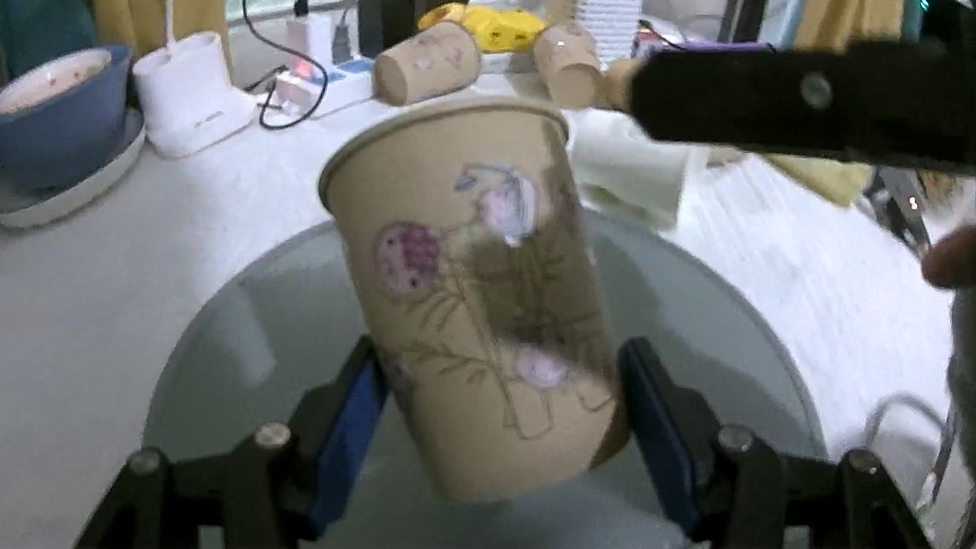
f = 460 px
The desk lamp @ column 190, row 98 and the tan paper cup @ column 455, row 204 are 0.370 m apart.
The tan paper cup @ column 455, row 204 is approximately 0.053 m in width.
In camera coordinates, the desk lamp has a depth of 0.330 m.
